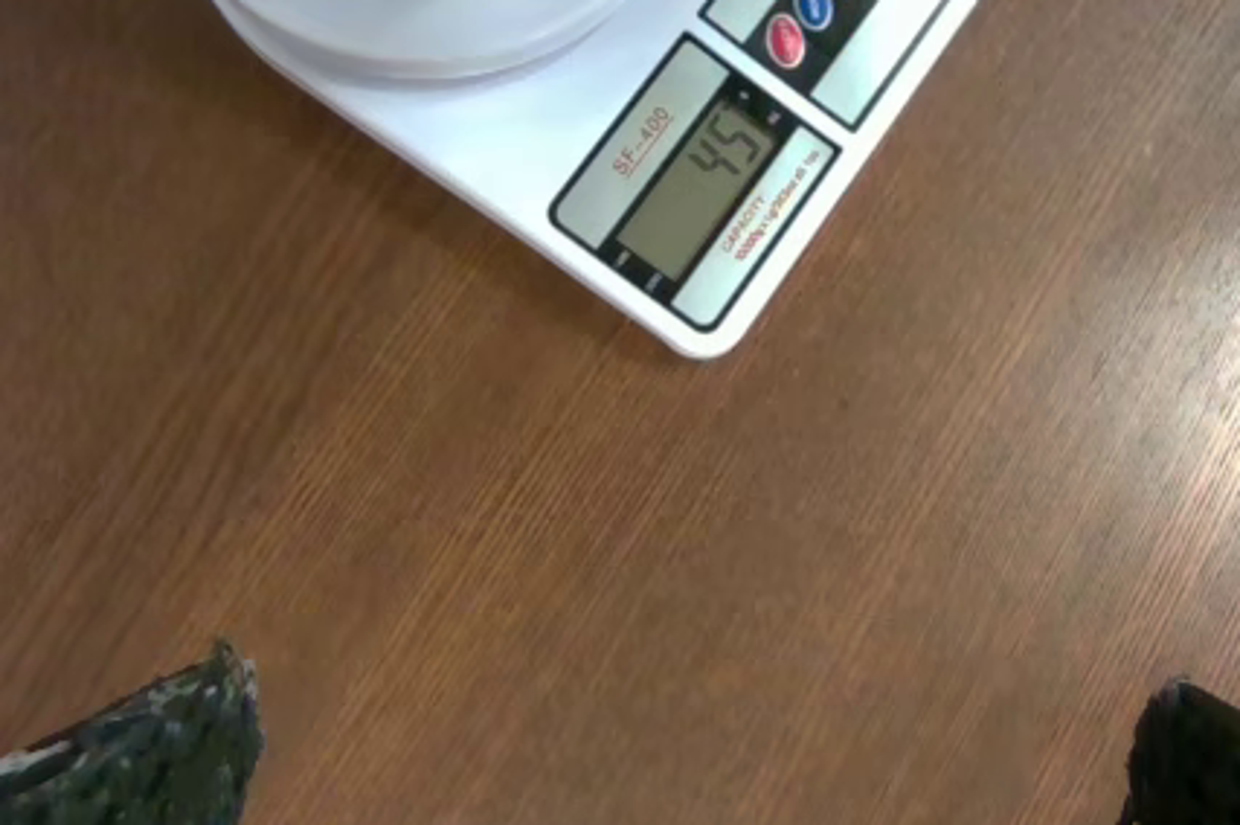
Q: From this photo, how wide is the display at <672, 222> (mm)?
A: Somewhere near 20 mm.
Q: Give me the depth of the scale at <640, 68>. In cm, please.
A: The camera is 26.3 cm from the scale at <640, 68>.
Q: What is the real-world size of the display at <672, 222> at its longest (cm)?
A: My estimate is 5.1 cm.
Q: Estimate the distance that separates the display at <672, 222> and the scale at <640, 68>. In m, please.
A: Just about 0.045 m.
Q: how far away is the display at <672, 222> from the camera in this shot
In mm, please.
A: 261 mm, roughly.
